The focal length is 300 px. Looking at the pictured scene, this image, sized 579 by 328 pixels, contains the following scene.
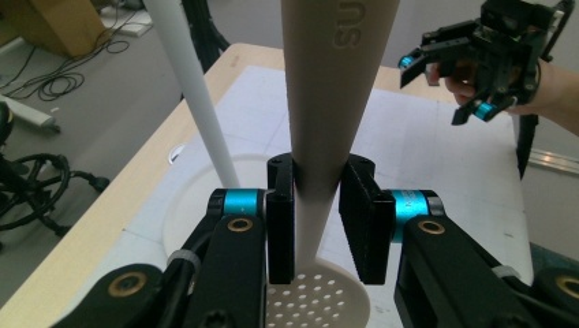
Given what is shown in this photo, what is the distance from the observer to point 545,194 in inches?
44.46

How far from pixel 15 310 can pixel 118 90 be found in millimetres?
1520

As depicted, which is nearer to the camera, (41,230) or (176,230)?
(176,230)

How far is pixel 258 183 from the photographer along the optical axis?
1.387ft

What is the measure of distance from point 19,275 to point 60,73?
123.7 cm

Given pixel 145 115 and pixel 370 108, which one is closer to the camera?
pixel 370 108

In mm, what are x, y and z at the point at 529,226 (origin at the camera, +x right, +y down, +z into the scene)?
(865, 225, 1061)

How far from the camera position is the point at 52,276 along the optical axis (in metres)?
0.37

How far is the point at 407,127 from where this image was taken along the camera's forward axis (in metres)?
0.49

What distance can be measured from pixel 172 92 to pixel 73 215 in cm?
76.4

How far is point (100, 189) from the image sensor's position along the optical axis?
1.20 meters

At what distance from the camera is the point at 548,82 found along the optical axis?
0.33 m

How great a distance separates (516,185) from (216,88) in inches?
20.92

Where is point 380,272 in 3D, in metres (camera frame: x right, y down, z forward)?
(0.026, 0.031, 0.084)

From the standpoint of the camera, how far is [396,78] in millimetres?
583

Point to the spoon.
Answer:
(335, 89)

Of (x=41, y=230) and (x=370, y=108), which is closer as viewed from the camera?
(x=370, y=108)

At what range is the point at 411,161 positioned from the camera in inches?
17.74
